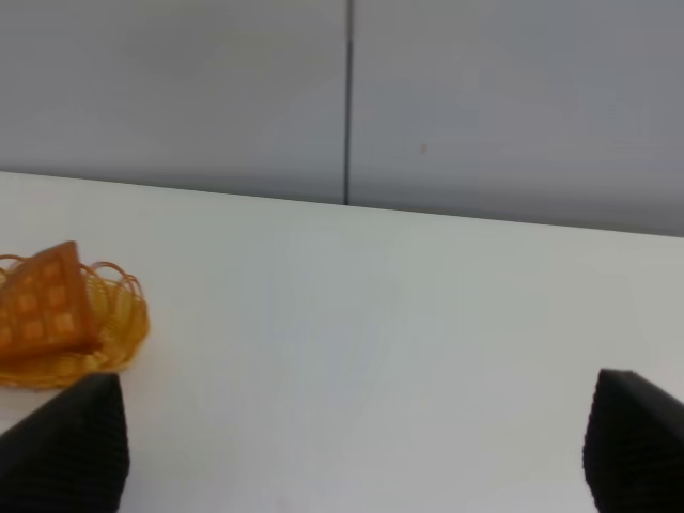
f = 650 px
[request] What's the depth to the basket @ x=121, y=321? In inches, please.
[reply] about 21.0 inches
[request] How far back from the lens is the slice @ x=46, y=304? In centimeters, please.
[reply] about 49.9 centimeters
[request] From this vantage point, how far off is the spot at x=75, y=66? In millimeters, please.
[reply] about 568 millimeters
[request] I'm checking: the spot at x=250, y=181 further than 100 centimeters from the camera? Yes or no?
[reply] no
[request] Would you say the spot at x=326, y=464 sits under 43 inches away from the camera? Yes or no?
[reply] yes
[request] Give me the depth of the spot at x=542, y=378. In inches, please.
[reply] about 21.1 inches
